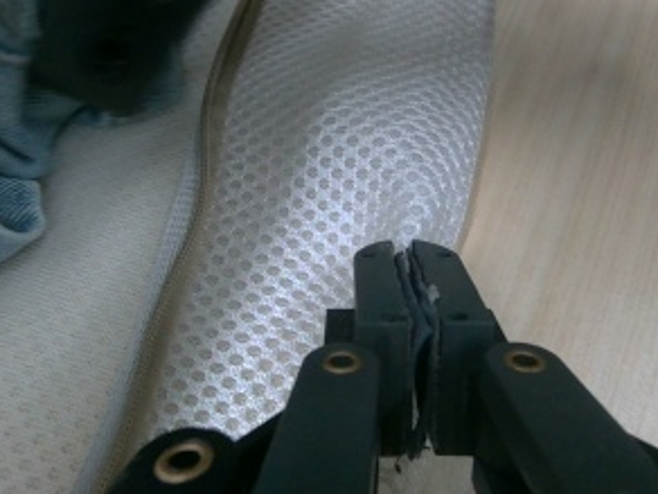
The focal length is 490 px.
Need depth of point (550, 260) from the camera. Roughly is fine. Approximately 5 inches.
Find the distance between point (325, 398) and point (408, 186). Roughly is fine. Approximately 2 inches.
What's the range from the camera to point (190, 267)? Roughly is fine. Approximately 4 inches.
